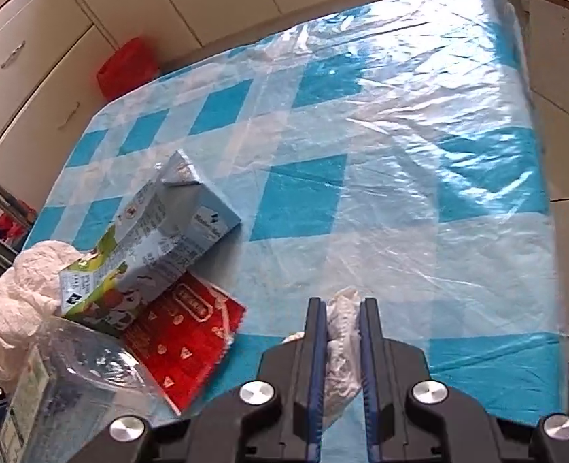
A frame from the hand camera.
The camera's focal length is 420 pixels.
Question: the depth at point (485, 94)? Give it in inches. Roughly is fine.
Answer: 8 inches

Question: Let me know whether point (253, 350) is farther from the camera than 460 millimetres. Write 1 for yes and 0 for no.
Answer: 0

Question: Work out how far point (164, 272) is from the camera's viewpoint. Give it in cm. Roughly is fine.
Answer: 24 centimetres

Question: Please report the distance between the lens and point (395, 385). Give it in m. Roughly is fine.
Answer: 0.09 metres

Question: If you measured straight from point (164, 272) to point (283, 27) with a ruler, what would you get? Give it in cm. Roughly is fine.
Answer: 133 centimetres

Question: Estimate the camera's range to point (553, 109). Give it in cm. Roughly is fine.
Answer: 67 centimetres

